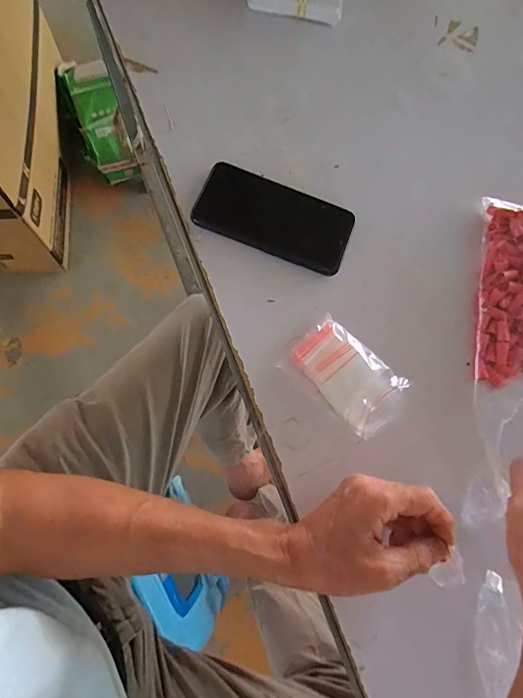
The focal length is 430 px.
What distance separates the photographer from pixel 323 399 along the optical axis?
40.1cm

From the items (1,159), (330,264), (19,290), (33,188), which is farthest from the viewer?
(19,290)

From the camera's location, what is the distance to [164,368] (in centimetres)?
55.1

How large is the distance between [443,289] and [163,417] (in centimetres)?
35.5

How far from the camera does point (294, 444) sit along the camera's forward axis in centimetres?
39.3

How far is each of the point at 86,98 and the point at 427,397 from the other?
1.31m

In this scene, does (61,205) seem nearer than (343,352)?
No

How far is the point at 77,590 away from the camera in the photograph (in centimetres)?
39.5

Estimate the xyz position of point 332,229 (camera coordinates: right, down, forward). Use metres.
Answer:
(0.074, -0.125, 0.445)

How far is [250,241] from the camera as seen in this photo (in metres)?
0.45

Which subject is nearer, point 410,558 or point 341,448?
point 410,558

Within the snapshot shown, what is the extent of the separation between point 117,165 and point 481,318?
1141mm

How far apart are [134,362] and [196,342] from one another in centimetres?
8.7

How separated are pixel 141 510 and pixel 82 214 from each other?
1.23 m

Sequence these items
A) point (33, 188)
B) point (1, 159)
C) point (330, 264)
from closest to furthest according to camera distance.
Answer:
point (330, 264), point (1, 159), point (33, 188)

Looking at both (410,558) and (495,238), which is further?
(495,238)

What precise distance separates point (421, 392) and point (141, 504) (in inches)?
10.96

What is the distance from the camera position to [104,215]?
132.2cm

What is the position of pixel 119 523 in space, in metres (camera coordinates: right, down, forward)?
(-0.106, 0.130, 0.317)

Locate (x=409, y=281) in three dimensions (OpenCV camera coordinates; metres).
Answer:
(0.154, -0.070, 0.443)

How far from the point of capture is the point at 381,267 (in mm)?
441

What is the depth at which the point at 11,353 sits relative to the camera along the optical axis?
45.58 inches

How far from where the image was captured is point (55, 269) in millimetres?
1196
